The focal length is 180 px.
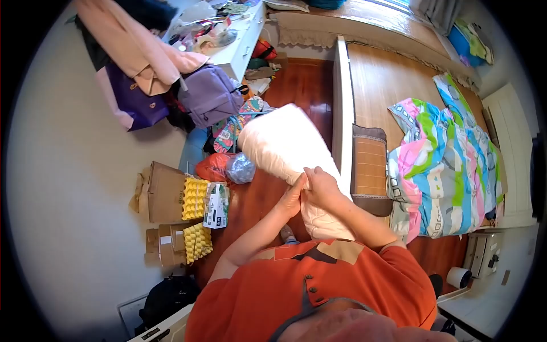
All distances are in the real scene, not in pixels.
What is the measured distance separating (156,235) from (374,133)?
59.07 inches

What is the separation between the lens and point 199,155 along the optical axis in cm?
132.1

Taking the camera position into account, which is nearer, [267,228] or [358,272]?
[358,272]

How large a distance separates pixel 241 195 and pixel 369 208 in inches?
36.83

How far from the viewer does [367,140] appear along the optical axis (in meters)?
0.84

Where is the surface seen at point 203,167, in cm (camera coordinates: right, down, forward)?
(-58.0, -8.2, 131.6)

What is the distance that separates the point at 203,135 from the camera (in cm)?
138.4

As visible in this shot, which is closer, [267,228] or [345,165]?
[267,228]

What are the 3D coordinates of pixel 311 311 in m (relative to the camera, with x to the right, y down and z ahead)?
(0.048, 0.181, 0.184)

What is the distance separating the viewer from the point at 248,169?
1307 mm

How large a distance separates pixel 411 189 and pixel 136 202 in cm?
146.9

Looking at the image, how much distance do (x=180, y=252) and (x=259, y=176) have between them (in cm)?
85.0

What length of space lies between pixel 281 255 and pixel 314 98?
4.755ft

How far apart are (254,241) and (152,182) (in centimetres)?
73.0

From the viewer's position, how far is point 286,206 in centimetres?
45.4

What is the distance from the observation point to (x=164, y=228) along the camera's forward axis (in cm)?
101.0

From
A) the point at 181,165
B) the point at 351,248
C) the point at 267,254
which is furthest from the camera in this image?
the point at 181,165

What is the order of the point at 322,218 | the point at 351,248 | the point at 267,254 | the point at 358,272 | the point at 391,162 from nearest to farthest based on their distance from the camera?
the point at 358,272, the point at 351,248, the point at 267,254, the point at 322,218, the point at 391,162

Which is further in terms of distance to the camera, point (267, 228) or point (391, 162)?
point (391, 162)

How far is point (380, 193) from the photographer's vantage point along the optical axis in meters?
0.80

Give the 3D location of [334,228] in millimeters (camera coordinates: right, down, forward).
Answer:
(151, 129, 420)

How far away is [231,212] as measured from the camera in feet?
4.57

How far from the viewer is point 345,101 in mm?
927
